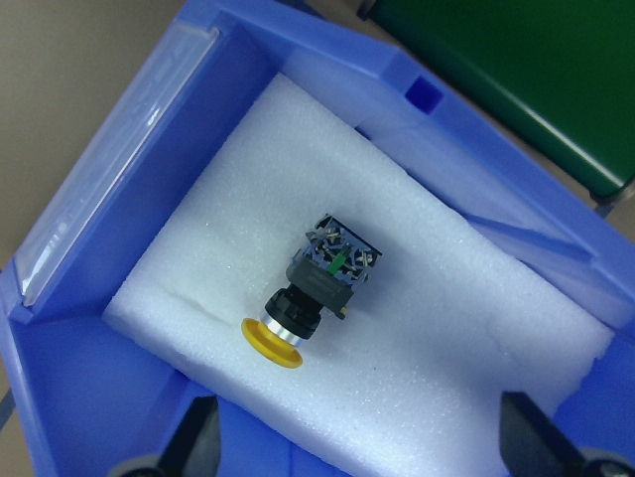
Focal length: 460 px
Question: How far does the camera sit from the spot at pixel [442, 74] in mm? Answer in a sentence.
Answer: The spot at pixel [442, 74] sits about 220 mm away.

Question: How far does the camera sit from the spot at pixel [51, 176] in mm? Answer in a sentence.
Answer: The spot at pixel [51, 176] sits about 273 mm away.

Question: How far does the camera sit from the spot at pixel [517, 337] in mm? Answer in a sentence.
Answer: The spot at pixel [517, 337] sits about 272 mm away.

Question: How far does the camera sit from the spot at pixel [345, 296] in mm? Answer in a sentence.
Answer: The spot at pixel [345, 296] sits about 233 mm away.

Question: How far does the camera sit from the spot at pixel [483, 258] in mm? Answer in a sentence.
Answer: The spot at pixel [483, 258] sits about 264 mm away.

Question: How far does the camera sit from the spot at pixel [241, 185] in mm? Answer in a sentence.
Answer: The spot at pixel [241, 185] sits about 252 mm away.

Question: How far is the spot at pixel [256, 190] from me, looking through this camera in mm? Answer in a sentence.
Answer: The camera is 253 mm from the spot at pixel [256, 190].

